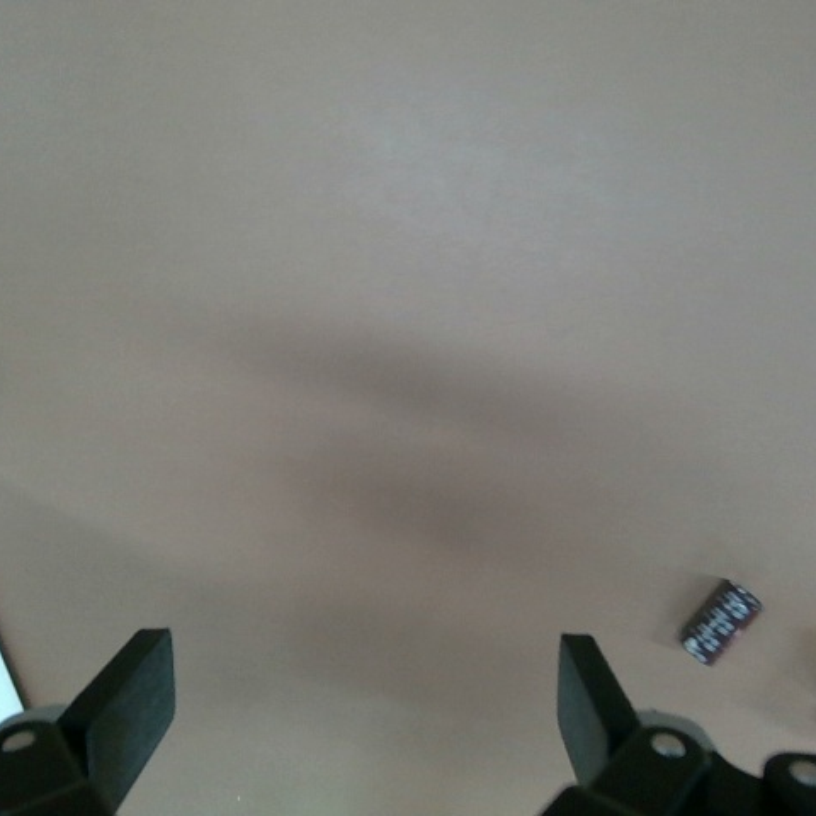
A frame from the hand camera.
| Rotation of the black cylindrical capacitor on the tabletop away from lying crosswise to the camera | 56 deg |
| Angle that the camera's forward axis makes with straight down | 13 deg |
